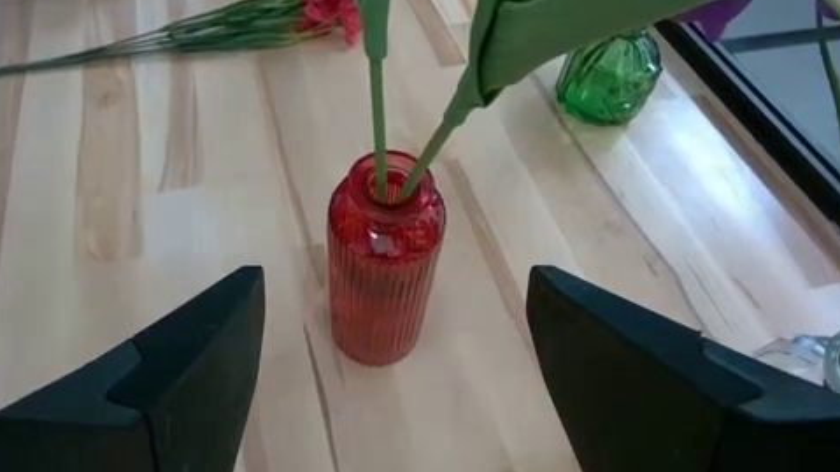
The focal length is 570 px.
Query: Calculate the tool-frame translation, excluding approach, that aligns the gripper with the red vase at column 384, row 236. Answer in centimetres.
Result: 0.1 cm to the right and 4.1 cm down
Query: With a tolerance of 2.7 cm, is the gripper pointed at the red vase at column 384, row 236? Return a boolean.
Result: false
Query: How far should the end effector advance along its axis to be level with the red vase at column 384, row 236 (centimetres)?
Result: about 11.8 cm
